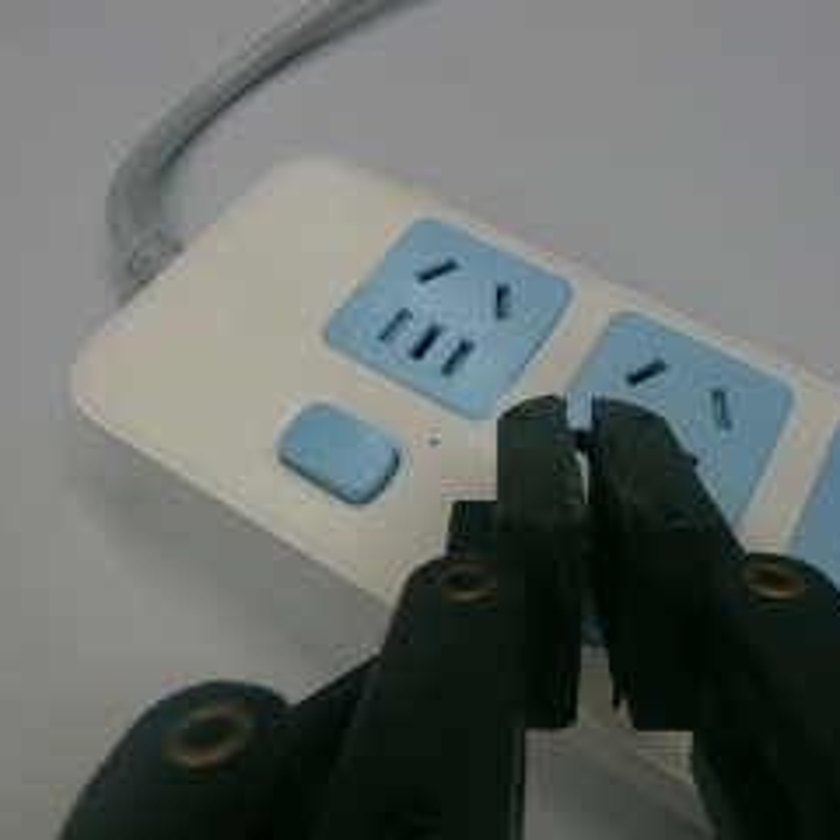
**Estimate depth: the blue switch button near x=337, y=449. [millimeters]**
119

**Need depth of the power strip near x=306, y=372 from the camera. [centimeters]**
13

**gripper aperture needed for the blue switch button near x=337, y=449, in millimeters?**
12

